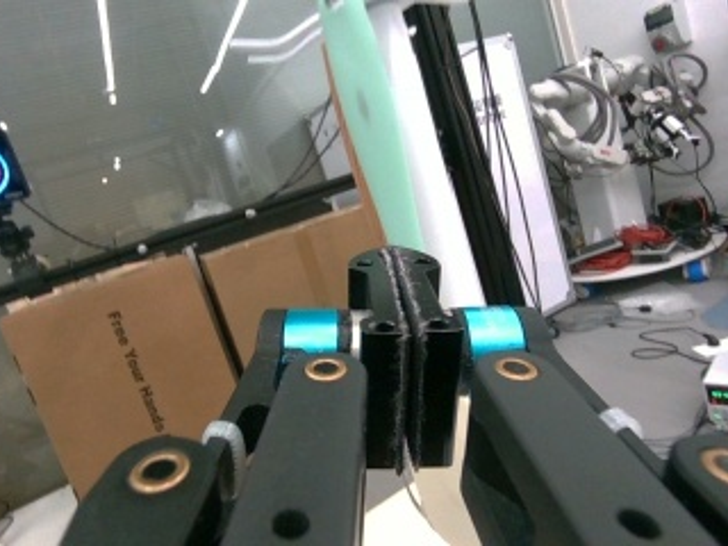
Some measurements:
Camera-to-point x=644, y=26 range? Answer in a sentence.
Point x=644, y=26 is at a depth of 2.98 m.

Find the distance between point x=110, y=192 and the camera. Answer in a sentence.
Point x=110, y=192 has a depth from the camera of 2.48 m.

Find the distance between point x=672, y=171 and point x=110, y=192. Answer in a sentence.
The segment joining point x=672, y=171 and point x=110, y=192 has a length of 3.24 m.

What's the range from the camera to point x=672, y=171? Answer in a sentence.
The estimated depth of point x=672, y=171 from the camera is 3.08 m.

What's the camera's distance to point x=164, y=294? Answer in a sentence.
The camera sees point x=164, y=294 at a depth of 1.70 m.

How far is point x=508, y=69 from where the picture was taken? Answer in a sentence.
Along the camera's viewing axis, point x=508, y=69 is 2.32 m out.

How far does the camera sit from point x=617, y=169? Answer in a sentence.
The camera is separated from point x=617, y=169 by 2.65 m.

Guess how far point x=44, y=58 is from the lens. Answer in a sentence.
Measured from the camera, point x=44, y=58 is 2.32 m away.

